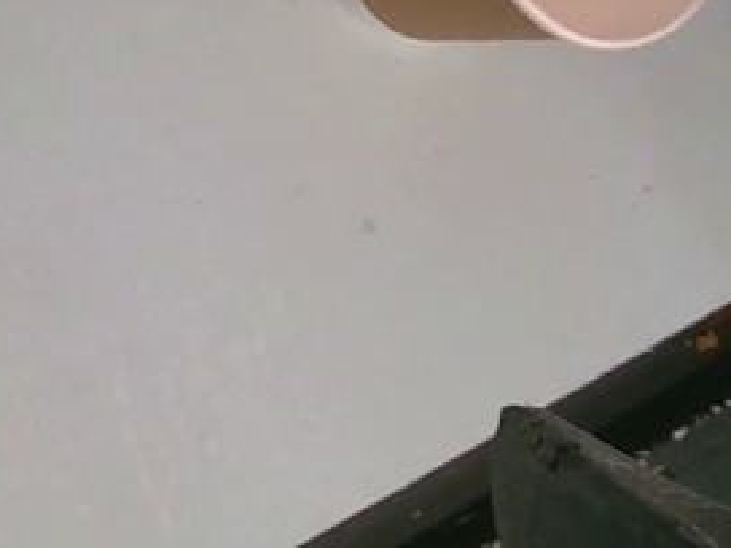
Determine whether the spot at (143, 253) is positioned farther from the camera than the spot at (554, 248). -> no
how far is it the spot at (159, 28) to the spot at (554, 248) -> The Euclidean distance from the spot at (159, 28) to the spot at (554, 248) measures 165 mm.
Tell me the distance from the camera to the spot at (52, 194). -> The distance between the camera and the spot at (52, 194) comes out to 328 mm.
checking depth order, the spot at (606, 345) or the spot at (159, 28) nearer the camera? -> Checking the spot at (606, 345) against the spot at (159, 28), the one with less depth is the spot at (159, 28).
What's the camera depth reading for the spot at (619, 396)? -> Seen from the camera, the spot at (619, 396) lies at a depth of 450 mm.
Between the spot at (143, 253) and the spot at (619, 396), what's the distance? -> The straight-line distance between the spot at (143, 253) and the spot at (619, 396) is 198 mm.
Tell me if the spot at (108, 122) is beyond 800 mm from the camera. -> no
How far from the spot at (108, 122) is the spot at (606, 345)? -> The 3D distance between the spot at (606, 345) and the spot at (108, 122) comes to 206 mm.
